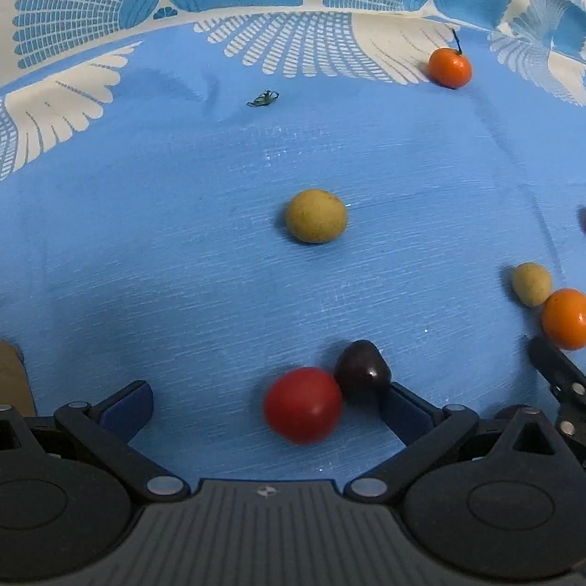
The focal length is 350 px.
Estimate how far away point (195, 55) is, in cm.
20.5
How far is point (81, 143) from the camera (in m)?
0.188
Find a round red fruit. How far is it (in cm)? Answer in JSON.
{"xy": [302, 407], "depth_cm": 12.4}
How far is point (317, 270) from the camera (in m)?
0.164
